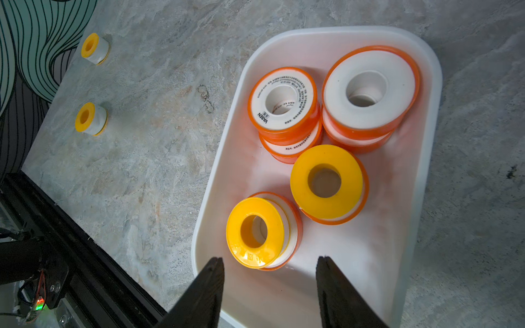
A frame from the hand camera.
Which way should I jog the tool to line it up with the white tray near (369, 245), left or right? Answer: Right.
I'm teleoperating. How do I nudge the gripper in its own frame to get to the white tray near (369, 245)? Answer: Right: 9.5 cm / down: 5.5 cm / forward: 6.0 cm.
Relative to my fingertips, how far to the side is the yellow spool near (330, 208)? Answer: Right: 5.0 cm.
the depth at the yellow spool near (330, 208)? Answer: Roughly 14.7 cm.
